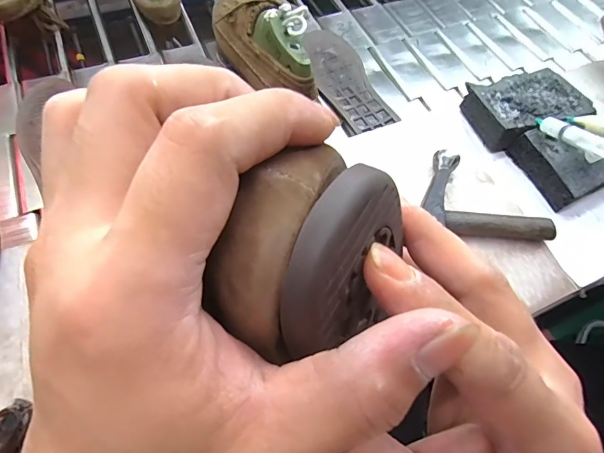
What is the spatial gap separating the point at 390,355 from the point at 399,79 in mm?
577

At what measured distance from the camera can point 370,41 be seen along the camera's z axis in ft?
2.099

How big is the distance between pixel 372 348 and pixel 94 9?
0.743 m

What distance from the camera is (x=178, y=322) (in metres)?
0.090

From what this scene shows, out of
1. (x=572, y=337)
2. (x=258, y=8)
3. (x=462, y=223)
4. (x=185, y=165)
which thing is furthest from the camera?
(x=572, y=337)

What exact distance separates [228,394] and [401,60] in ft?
2.067

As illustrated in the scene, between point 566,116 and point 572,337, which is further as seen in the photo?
point 572,337

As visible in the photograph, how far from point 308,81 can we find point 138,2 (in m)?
0.338

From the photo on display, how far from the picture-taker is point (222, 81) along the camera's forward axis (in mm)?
119

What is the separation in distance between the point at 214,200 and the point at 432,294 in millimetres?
68

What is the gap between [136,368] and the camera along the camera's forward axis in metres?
0.085

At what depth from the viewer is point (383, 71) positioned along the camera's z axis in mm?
602

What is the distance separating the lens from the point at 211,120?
8.9 cm

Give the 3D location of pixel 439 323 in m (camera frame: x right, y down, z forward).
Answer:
(0.031, 0.022, 0.090)

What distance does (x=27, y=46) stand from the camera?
35.44 inches

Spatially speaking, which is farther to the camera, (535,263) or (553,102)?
(553,102)

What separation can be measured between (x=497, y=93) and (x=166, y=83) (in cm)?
45.3

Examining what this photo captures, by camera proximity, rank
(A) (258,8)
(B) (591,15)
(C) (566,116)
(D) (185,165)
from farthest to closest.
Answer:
(B) (591,15), (A) (258,8), (C) (566,116), (D) (185,165)

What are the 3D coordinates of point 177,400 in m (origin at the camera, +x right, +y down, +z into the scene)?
(-0.028, 0.039, 0.090)

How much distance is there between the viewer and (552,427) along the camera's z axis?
119 mm

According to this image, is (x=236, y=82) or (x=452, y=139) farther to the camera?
(x=452, y=139)

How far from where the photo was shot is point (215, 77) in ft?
0.385

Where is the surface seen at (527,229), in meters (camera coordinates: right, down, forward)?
(0.217, 0.002, 0.381)
